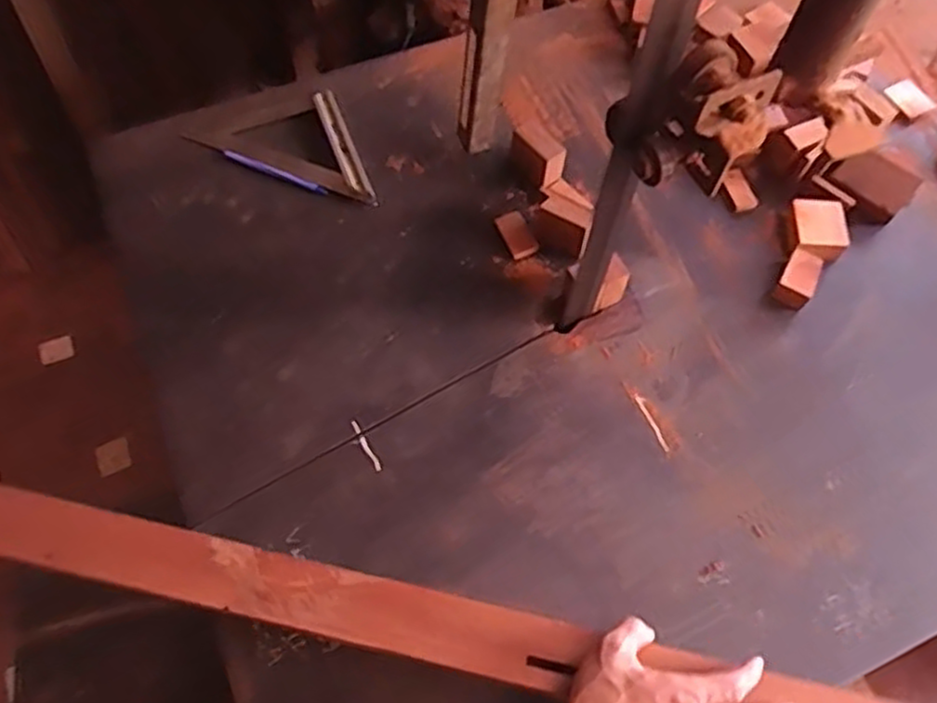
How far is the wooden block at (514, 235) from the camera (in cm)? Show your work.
Edge pixels: (505, 213), (529, 257)
True span ≈ 5.6 cm
Span in pixels = √((529 - 505)² + (257 - 213)²) = 50 px
Focal length ≈ 740 px
Depth = focal length × true span / span in pixels = 740 × 5.6 / 50 = 82.9 cm
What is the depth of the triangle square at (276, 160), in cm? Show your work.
Edge pixels: (182, 135), (377, 201)
True span ≈ 24.7 cm
Span in pixels = √((377 - 182)² + (201 - 135)²) = 206 px
Depth = focal length × true span / span in pixels = 740 × 24.7 / 206 = 88.7 cm
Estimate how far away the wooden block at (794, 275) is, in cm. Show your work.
Edge pixels: (812, 253), (786, 307)
True span ≈ 6.6 cm
Span in pixels = √((812 - 786)² + (307 - 253)²) = 60 px
Depth = focal length × true span / span in pixels = 740 × 6.6 / 60 = 81.4 cm
